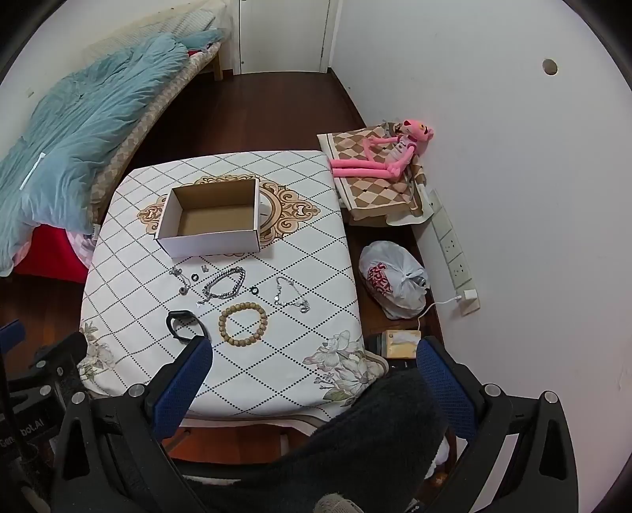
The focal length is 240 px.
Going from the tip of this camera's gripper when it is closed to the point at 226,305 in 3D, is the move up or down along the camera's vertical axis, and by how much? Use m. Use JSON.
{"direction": "down", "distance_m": 0.025}

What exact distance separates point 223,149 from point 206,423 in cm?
133.0

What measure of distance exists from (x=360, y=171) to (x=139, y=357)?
34.92 inches

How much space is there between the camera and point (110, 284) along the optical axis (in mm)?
368

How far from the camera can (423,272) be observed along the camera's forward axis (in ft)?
2.48

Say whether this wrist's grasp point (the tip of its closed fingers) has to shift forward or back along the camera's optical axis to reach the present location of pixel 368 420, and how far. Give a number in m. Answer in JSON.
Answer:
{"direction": "forward", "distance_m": 0.132}

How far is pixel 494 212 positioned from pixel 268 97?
1.78 metres

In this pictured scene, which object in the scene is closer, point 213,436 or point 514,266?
point 514,266

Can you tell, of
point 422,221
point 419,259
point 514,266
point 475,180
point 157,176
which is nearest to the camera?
point 514,266

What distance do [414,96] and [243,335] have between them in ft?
3.37

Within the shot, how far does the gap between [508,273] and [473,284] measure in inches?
5.60

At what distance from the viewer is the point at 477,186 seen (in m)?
0.55

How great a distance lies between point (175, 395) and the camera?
0.07 metres

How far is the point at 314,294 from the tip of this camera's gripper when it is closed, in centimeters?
28.1

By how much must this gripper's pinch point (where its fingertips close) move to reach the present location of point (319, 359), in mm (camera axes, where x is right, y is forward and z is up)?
(7, 235, -106)

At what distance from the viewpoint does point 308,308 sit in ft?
1.30

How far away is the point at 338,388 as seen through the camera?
1.133ft

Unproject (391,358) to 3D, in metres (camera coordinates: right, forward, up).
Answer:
(0.254, 0.734, -0.297)

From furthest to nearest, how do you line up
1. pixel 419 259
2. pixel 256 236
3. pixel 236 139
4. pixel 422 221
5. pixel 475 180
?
pixel 236 139 → pixel 419 259 → pixel 422 221 → pixel 475 180 → pixel 256 236

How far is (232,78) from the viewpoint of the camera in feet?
5.63

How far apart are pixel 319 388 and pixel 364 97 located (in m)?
1.57

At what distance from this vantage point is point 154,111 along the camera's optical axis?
0.71 meters

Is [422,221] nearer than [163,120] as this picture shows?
Yes

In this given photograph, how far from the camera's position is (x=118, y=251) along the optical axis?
0.40 m

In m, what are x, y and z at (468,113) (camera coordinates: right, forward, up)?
(0.456, 0.503, 0.459)

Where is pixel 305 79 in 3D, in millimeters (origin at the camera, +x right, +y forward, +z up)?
(-85, 1765, 1756)
